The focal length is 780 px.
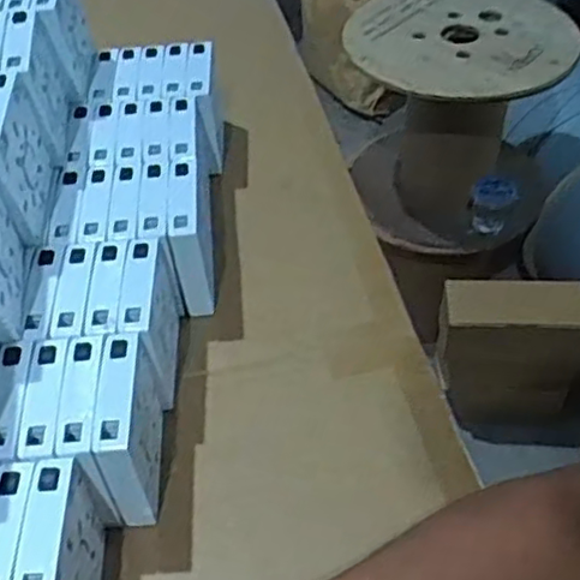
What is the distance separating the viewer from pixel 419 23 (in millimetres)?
1229

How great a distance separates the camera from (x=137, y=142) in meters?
0.612

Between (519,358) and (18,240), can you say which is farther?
(519,358)

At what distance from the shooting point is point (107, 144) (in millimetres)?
611

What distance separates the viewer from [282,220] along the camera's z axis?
0.665m

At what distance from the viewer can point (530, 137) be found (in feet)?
4.901

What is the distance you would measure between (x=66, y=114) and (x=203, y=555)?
0.371 m

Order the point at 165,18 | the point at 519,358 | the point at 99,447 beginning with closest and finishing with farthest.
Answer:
1. the point at 99,447
2. the point at 165,18
3. the point at 519,358

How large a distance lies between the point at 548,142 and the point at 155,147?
1.072 metres

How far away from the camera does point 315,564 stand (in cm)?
46.9

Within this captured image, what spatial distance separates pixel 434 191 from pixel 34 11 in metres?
0.845

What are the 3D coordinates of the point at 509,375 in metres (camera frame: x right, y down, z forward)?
(0.351, 0.137, 1.253)

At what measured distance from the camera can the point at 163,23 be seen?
0.992 meters

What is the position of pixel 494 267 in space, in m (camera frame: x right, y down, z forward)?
(0.352, -0.039, 1.356)

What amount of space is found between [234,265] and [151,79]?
7.11 inches

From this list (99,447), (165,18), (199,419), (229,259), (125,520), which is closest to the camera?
(99,447)

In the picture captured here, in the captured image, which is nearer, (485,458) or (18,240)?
(18,240)

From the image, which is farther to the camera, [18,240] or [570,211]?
[570,211]

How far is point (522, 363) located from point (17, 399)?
95.0 cm

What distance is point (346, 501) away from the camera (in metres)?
0.492

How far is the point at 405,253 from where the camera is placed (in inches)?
51.76

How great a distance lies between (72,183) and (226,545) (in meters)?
0.288

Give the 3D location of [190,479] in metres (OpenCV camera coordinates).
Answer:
(-0.065, 0.124, 0.504)
